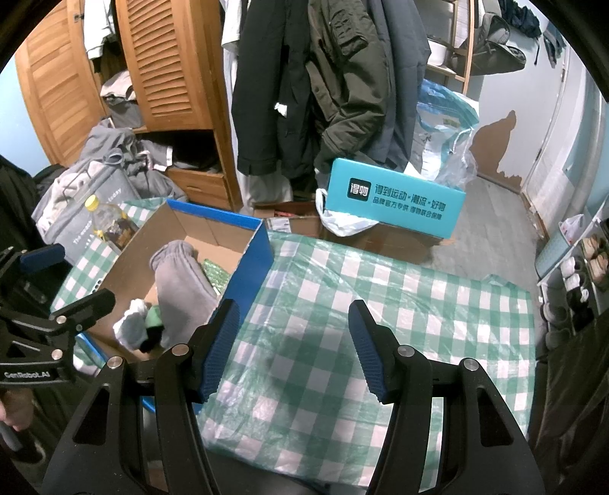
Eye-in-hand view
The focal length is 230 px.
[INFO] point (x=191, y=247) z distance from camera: 42.6 centimeters
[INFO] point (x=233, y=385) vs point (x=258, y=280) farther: Point (x=258, y=280)
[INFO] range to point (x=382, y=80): 36.0 centimeters
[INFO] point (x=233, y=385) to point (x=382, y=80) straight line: 60.1 centimeters
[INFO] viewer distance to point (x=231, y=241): 42.7 centimeters
